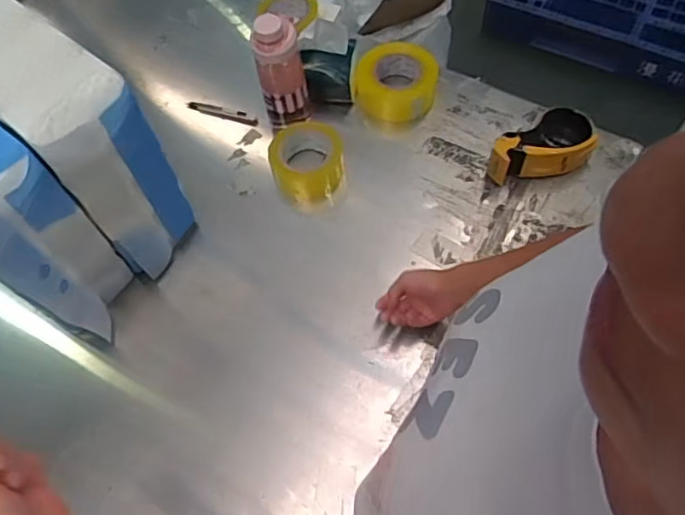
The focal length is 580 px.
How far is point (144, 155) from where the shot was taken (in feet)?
2.47

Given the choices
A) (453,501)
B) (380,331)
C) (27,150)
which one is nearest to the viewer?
(453,501)

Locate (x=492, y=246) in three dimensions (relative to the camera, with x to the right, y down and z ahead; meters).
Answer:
(0.227, -0.017, 0.882)

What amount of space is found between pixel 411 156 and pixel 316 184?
16.6cm

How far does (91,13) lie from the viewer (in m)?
1.20

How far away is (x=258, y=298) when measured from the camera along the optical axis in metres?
0.88

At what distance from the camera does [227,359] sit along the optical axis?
32.76 inches

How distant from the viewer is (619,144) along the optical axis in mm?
958

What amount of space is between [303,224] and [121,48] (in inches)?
22.28

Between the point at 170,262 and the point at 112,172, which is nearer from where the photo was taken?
the point at 112,172

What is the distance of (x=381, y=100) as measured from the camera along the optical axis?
990mm

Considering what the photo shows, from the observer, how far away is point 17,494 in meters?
0.45

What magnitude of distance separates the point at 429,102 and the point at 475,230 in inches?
9.52

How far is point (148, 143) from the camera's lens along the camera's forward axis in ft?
2.46

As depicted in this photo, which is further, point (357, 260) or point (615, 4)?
point (615, 4)

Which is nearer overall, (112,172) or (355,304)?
(112,172)

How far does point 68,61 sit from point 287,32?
305 mm

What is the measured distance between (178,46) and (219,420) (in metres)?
0.75

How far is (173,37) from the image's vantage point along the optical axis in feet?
3.79

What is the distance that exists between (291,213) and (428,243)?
0.23 metres

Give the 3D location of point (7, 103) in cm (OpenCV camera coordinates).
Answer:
(-38.4, -17.6, 66.7)

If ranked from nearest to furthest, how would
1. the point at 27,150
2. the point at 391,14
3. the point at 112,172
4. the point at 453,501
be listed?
the point at 453,501 → the point at 27,150 → the point at 112,172 → the point at 391,14

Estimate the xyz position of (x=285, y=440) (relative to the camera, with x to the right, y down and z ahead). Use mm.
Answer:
(-75, 241, 770)
